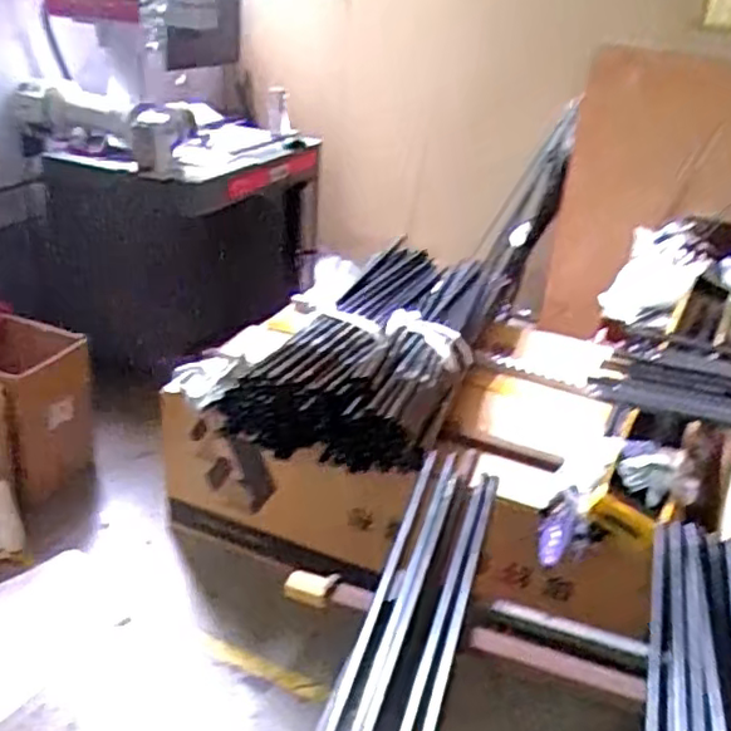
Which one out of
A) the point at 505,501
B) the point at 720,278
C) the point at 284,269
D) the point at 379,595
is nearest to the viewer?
the point at 379,595

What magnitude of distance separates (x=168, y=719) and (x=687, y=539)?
1010 millimetres

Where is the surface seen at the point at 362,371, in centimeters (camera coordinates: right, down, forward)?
(-0.6, 1.1, 154.8)

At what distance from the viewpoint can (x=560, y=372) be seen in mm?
1861

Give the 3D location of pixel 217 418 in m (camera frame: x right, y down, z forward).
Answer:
(-0.311, 0.113, 1.616)

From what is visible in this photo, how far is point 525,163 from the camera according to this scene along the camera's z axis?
2.685m

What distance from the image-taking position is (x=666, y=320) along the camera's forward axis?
2.012 meters

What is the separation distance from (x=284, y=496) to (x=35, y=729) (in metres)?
0.627

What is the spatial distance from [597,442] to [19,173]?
192.3 cm

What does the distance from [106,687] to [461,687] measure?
703mm

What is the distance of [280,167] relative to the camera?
2422 millimetres

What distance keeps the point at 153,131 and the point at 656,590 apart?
1.727 m

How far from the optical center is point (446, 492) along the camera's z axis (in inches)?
51.75

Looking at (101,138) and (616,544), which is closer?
(616,544)

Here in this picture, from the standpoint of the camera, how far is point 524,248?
8.928 feet

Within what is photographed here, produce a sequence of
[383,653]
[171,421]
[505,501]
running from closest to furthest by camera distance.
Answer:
[383,653] < [505,501] < [171,421]

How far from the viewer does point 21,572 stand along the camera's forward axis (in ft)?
5.692

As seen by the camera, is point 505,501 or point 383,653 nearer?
point 383,653

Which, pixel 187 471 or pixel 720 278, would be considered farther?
pixel 720 278

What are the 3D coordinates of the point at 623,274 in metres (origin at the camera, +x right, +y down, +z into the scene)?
(0.733, -0.259, 2.175)

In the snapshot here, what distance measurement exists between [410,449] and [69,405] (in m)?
0.970

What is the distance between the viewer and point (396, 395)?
153.0 centimetres

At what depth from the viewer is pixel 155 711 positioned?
4.848 feet
